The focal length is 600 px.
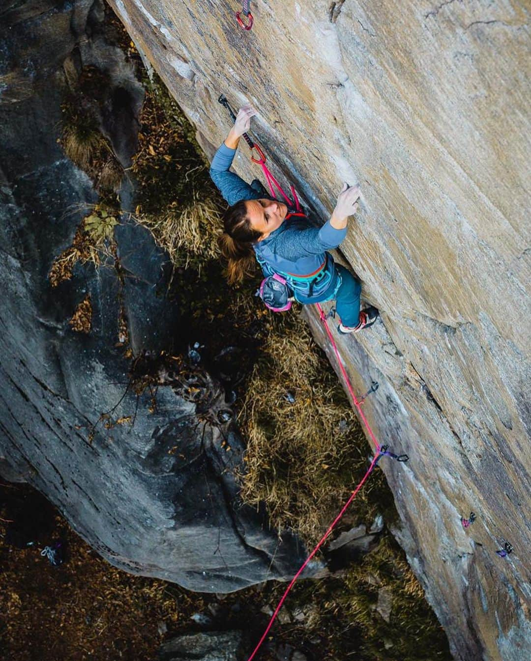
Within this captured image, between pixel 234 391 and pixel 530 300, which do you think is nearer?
pixel 530 300

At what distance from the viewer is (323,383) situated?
20.6 ft

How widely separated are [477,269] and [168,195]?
13.4 ft

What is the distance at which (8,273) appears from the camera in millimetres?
5336

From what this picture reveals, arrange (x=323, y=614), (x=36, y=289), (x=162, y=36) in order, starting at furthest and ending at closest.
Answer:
(x=323, y=614) > (x=36, y=289) > (x=162, y=36)

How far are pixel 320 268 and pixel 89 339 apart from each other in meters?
2.55

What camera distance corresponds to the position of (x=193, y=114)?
5.22 meters

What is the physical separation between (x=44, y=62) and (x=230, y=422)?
3.64m

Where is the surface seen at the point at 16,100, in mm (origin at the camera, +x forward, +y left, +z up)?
(5188, 2157, 1991)

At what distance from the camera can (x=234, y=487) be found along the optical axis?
580 centimetres

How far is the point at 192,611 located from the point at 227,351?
3700 millimetres

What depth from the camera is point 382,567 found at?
670cm

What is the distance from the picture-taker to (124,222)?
560 centimetres

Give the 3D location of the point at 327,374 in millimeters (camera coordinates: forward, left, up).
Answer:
(6289, -648, -467)

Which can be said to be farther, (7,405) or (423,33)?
(7,405)

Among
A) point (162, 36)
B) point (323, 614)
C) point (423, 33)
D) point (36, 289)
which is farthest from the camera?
point (323, 614)

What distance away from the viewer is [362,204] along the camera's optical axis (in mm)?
2887

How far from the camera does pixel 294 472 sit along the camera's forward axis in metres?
6.22

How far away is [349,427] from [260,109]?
386 cm

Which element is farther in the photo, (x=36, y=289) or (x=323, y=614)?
(x=323, y=614)

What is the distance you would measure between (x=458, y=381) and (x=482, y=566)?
2.19 m

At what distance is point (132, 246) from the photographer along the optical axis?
5.60 meters

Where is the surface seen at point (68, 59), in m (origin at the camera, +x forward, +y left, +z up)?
(5.43, 1.79, 2.46)
